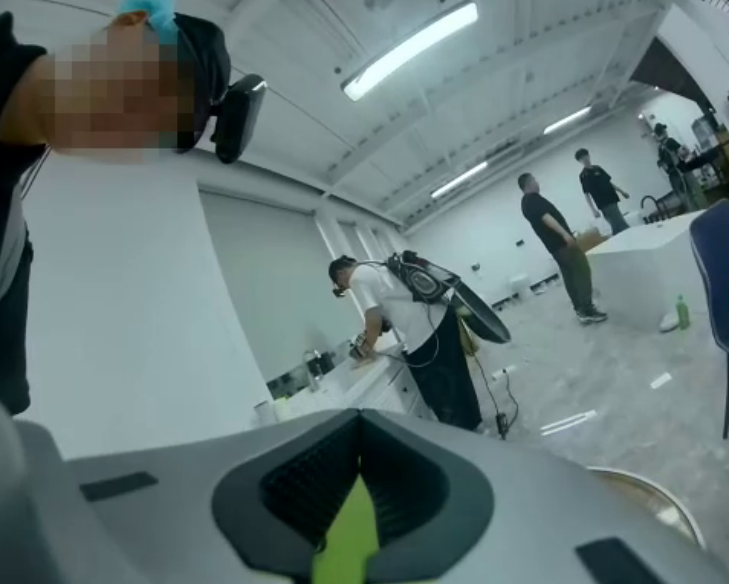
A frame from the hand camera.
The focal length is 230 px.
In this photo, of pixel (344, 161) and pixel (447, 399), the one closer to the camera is pixel (447, 399).
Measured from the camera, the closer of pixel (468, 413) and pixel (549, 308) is pixel (468, 413).
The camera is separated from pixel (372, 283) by 132 cm.
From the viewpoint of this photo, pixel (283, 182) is 223 cm away.
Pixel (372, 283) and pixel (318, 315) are 90 cm apart.
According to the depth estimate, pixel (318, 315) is 204 cm from the camera.
